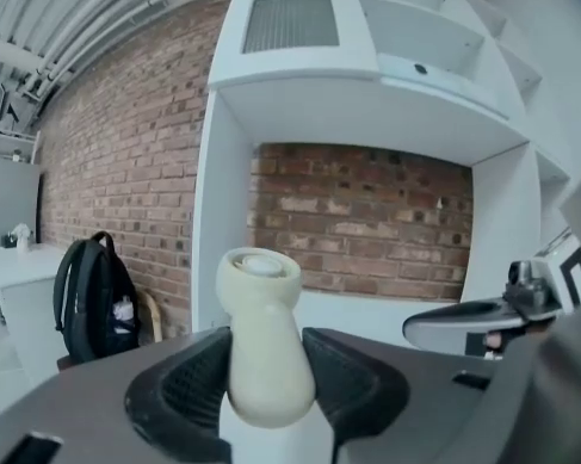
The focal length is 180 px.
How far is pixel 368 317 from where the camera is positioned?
49.3 cm

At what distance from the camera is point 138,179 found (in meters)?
0.667

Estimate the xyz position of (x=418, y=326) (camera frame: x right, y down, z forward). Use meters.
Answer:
(0.118, 0.083, 0.139)

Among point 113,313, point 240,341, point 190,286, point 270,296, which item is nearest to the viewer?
point 240,341

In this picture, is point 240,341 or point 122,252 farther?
point 122,252

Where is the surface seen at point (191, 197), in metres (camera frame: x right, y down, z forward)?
(-0.383, -0.139, 0.636)

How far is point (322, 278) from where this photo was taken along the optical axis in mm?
589

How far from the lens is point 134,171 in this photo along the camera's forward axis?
2.196ft

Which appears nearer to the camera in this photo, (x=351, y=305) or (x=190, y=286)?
(x=351, y=305)

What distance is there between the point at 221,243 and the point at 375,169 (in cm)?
52.4

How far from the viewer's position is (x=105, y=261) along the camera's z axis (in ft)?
1.380

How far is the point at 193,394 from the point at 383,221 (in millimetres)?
627

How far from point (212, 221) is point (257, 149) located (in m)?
0.379

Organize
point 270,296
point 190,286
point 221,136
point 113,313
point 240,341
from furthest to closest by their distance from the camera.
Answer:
1. point 190,286
2. point 113,313
3. point 221,136
4. point 270,296
5. point 240,341

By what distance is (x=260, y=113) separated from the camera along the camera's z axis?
0.379 m

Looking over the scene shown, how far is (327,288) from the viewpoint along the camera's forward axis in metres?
0.587

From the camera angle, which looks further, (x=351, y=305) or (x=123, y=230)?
(x=123, y=230)

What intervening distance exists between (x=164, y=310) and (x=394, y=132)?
1.064 metres

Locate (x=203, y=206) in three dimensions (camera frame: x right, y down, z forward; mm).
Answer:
(-154, -46, 297)

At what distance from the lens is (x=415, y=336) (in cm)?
13.8

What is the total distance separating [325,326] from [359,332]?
4.19 inches

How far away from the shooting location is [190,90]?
626 mm

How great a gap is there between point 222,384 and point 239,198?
0.423 metres
